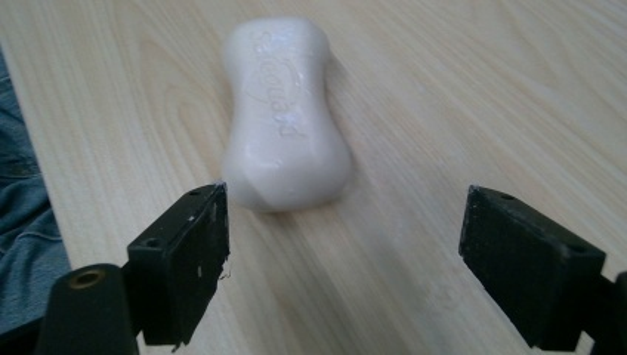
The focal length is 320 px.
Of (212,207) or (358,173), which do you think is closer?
(212,207)

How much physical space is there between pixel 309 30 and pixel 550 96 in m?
0.125

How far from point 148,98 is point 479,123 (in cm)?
16.9

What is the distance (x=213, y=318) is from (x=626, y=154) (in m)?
0.200

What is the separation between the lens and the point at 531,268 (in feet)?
0.234

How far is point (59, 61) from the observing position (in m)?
0.177

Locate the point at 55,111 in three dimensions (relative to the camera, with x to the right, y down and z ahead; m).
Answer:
(-0.133, -0.035, 0.165)

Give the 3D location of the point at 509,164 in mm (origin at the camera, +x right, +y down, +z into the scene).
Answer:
(92, -6, 149)

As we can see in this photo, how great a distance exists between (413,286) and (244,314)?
0.229 ft

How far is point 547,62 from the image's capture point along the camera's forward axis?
0.168m

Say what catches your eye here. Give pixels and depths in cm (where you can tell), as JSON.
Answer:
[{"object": "denim-clad leg", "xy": [22, 222]}, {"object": "soap", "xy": [286, 111], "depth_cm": 12.8}]

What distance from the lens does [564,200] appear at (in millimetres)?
143

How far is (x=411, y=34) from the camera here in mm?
176

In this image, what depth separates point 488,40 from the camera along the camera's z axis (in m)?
0.174

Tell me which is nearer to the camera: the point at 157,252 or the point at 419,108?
the point at 157,252

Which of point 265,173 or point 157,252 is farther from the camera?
point 265,173

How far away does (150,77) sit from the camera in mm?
171

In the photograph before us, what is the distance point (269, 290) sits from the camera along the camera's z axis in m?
0.133
